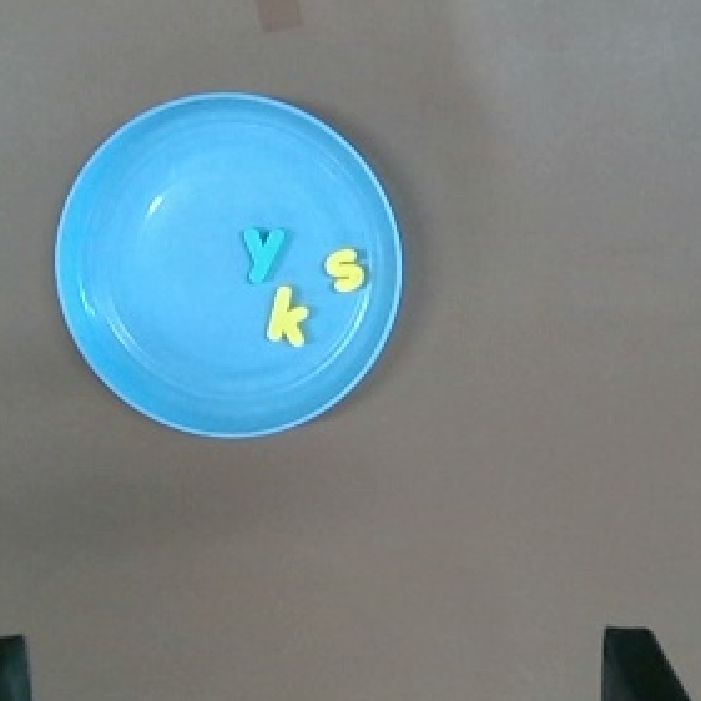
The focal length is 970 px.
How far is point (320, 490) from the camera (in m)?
0.594
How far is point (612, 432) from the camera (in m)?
0.588
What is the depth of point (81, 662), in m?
0.612
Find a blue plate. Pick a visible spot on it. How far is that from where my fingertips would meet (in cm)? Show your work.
Where the fingertips would meet: at (321, 650), depth ≈ 16.4 cm
Blue plate: at (153, 253), depth ≈ 56.7 cm
Ahead = object depth − fingertip depth = 56.7 − 16.4 = 40.3 cm
Right of the fingertips ≈ -12.4 cm
Down from the fingertips ≈ -8.1 cm
Distance = √(ahead² + right² + down²) = √(40.3² + (-12.4)² + (-8.1)²) = 42.9 cm
